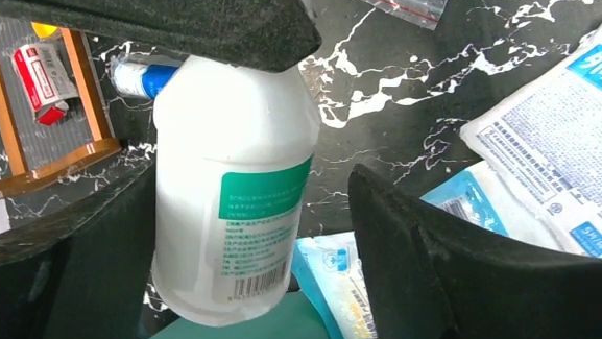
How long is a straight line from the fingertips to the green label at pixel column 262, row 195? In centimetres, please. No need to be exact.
5 centimetres.

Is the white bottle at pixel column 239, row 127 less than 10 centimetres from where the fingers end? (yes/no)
Yes.

